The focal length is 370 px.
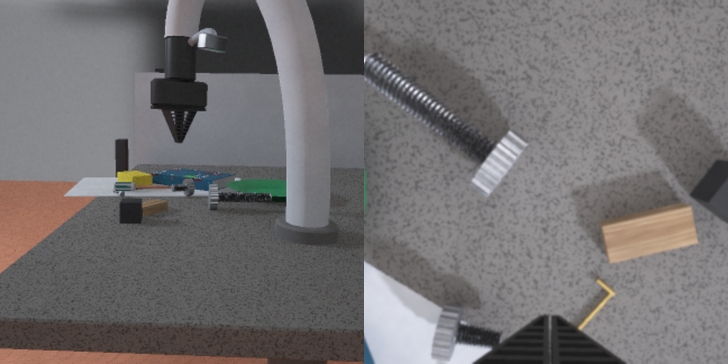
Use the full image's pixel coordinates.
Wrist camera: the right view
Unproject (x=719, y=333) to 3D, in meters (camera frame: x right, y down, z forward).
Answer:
(0.139, 0.121, 0.296)

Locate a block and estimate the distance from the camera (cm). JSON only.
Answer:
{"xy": [648, 231], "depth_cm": 27.0}

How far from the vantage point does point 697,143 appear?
0.279 meters

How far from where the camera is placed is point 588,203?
284mm

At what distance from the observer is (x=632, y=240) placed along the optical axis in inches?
10.64

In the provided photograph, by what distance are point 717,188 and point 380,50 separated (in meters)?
0.255

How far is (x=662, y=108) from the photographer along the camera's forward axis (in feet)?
0.905

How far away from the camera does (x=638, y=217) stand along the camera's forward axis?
0.894ft

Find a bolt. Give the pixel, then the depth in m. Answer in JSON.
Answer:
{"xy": [459, 334], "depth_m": 0.270}

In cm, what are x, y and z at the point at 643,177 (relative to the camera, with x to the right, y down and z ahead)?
(7.4, -0.3, 28.2)

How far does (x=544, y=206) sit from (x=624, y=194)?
0.201ft

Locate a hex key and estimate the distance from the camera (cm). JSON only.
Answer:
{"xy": [599, 305], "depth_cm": 29.0}

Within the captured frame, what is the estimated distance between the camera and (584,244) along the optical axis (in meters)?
0.287

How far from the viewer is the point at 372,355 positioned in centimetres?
29.6

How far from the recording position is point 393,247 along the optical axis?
0.287 m

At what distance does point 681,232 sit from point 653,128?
0.262 ft
